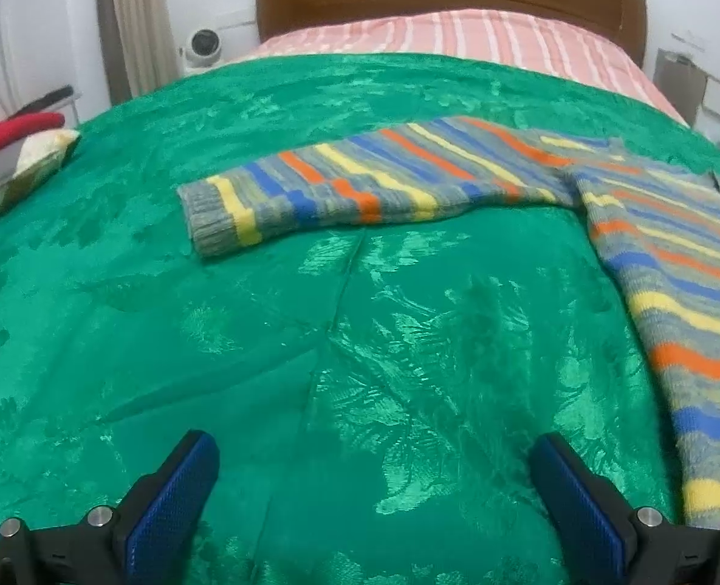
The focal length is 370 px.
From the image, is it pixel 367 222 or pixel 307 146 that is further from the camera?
pixel 307 146

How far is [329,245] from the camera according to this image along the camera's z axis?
17.8 cm

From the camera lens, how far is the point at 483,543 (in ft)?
0.259

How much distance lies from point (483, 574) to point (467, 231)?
154 mm

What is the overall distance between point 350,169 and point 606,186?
17.2 centimetres

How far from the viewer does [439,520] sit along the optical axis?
8.5 centimetres

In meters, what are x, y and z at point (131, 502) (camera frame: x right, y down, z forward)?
(-0.053, 0.046, 0.064)

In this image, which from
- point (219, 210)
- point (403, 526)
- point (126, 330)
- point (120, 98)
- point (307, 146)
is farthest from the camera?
point (120, 98)

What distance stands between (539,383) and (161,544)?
123 millimetres

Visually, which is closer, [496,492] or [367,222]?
[496,492]

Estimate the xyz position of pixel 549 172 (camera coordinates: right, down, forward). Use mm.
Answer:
(131, -86, 229)

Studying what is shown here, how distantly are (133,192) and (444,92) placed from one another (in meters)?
0.398

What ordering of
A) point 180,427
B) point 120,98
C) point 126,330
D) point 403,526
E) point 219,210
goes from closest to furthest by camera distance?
point 403,526, point 180,427, point 126,330, point 219,210, point 120,98

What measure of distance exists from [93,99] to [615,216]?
2.501 meters

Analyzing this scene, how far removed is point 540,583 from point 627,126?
2.045 feet

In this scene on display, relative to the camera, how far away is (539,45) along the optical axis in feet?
3.409

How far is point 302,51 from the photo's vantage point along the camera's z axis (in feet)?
3.772

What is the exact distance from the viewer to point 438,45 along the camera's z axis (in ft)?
3.671

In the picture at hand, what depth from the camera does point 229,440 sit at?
105 mm

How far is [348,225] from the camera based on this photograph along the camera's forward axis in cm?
19.0

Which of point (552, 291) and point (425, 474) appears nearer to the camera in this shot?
point (425, 474)

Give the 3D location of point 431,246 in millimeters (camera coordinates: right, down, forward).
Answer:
(33, -22, 174)

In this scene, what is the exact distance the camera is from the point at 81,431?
0.343ft
